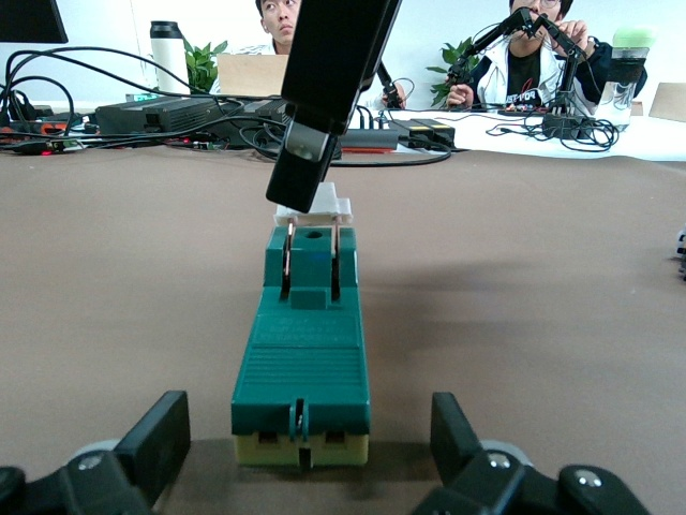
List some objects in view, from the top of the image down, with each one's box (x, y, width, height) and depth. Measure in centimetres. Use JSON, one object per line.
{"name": "white tumbler", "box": [150, 20, 40, 74], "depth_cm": 91.9}
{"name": "clear water bottle", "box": [594, 27, 61, 104], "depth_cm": 86.6}

